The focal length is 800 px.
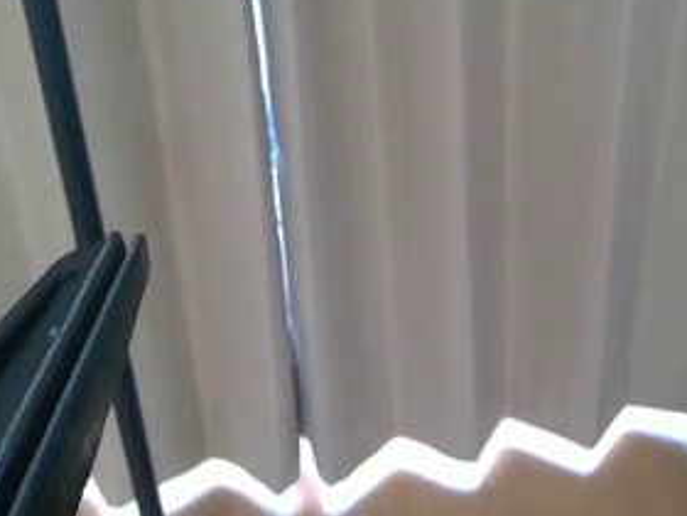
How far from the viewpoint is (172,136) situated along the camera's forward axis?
2.938 ft

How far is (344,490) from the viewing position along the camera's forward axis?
1.087 meters

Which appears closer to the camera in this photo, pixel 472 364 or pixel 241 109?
pixel 241 109

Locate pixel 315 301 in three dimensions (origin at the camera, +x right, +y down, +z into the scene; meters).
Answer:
(-0.034, 0.050, 0.959)

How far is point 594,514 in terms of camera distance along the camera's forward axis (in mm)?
1026

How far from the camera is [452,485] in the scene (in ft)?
3.586

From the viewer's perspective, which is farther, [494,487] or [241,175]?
[494,487]

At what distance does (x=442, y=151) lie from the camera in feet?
2.930

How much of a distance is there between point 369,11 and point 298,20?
0.082 m

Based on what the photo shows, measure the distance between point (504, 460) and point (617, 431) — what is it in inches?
6.59

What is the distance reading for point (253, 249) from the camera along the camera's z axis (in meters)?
0.921

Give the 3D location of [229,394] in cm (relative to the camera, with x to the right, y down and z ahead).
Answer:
(-14.8, 17.5, 104.2)

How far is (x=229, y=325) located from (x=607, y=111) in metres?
0.502

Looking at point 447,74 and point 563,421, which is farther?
point 563,421

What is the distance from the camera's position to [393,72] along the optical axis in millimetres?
866

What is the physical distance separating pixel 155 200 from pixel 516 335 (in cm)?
48.3

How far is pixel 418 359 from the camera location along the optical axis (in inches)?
41.02

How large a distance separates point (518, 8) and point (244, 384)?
551 millimetres

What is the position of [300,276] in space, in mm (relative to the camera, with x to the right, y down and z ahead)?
(-51, 21, 942)

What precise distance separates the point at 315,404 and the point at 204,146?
0.360 m

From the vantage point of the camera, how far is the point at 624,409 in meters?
1.125
